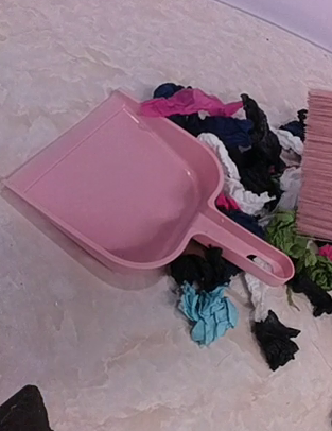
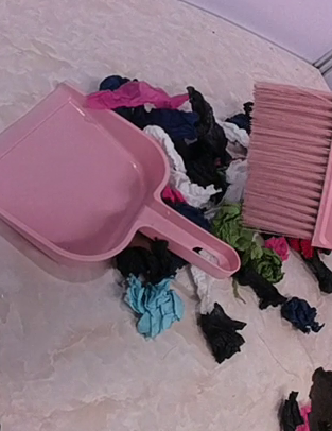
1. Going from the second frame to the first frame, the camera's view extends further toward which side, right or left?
left
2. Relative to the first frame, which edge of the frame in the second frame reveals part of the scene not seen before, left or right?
right
